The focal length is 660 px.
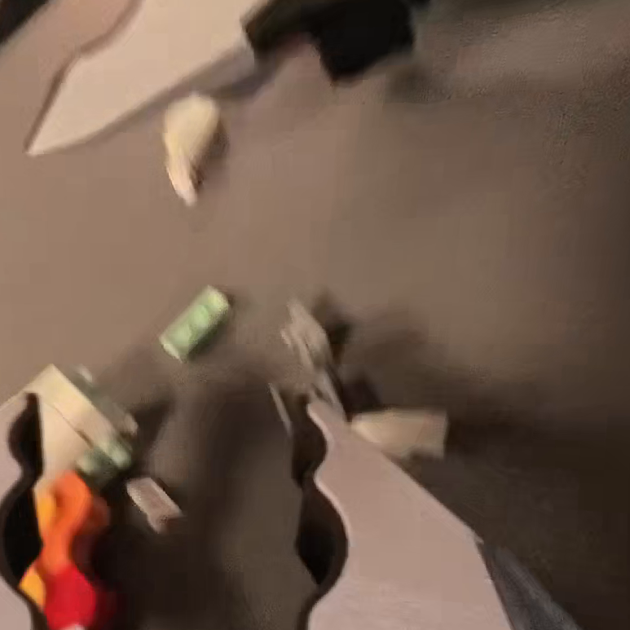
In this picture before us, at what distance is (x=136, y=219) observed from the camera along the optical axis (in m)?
0.25

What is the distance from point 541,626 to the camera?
0.08 metres

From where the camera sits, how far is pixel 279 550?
0.543ft

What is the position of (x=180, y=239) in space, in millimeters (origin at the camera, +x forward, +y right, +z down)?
(242, -51, -25)

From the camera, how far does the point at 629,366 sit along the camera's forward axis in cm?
18.6

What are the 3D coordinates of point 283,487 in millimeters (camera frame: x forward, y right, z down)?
(177, -10, 48)

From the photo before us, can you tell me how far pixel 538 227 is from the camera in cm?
21.8

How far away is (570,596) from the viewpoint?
15.1cm

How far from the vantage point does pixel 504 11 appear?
27.9cm

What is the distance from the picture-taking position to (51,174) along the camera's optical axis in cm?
27.9

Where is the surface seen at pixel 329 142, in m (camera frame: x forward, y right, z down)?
(0.258, 0.001, -0.056)

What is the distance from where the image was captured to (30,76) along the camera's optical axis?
32.7cm
